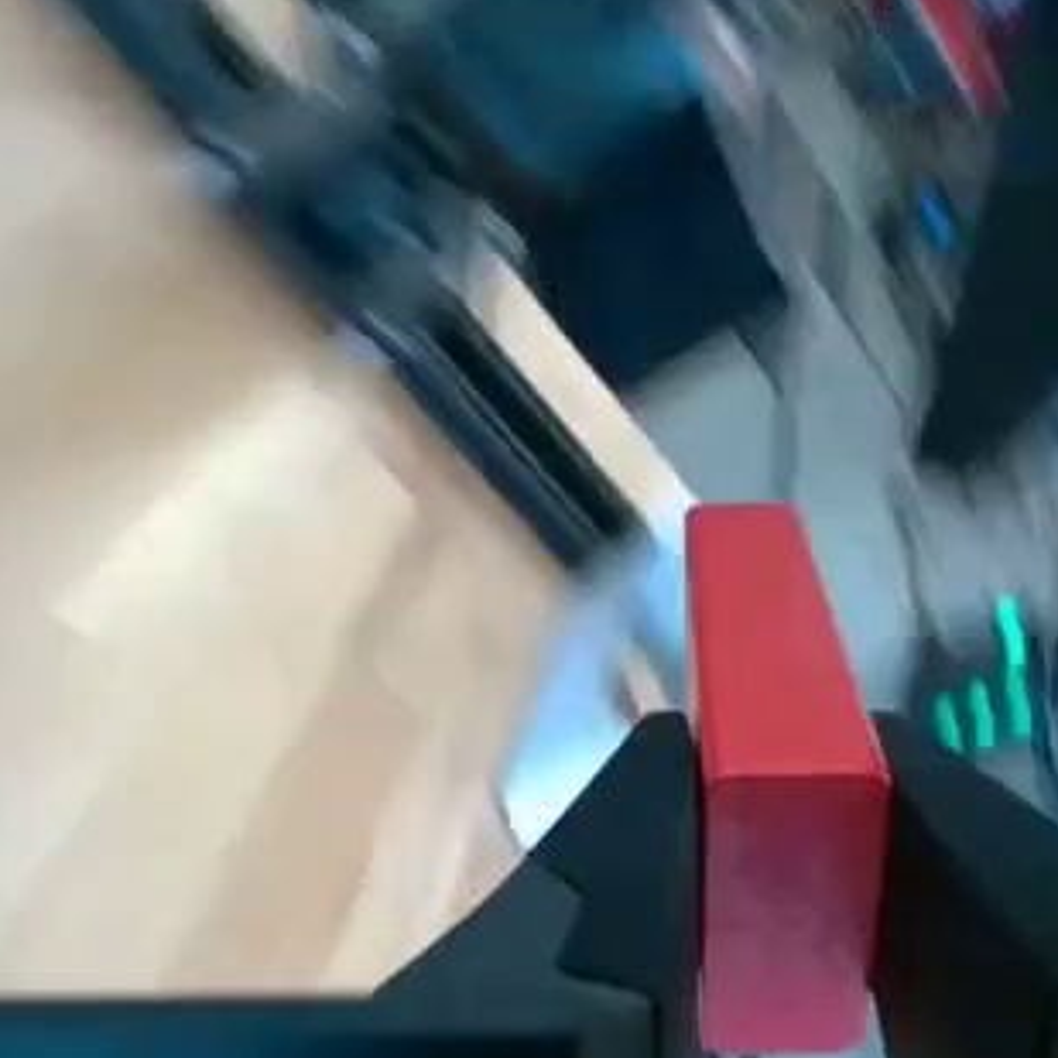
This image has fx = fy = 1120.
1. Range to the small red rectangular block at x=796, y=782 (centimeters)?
Roughly 9 centimeters from the viewpoint.
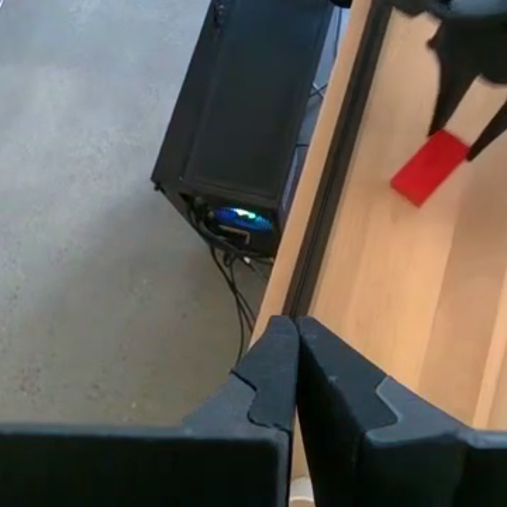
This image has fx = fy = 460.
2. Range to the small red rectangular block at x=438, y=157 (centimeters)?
Roughly 37 centimeters from the viewpoint.
